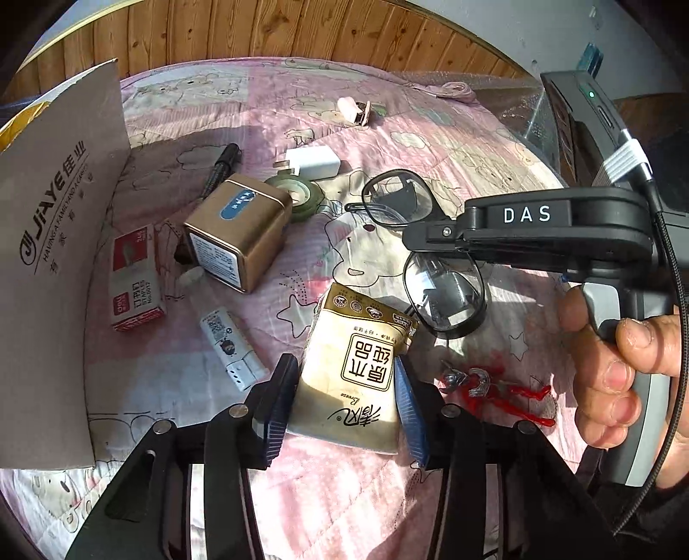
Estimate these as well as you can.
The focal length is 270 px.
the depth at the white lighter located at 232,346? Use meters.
It's 0.134 m away.

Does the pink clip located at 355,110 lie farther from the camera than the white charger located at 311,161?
yes

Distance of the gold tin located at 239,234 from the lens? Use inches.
5.0 in or so.

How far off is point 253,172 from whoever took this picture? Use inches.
I'd estimate 8.4 in.

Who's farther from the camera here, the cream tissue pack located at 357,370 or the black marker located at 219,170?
That would be the black marker.

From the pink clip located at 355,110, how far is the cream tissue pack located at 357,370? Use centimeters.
33.0 cm or so.

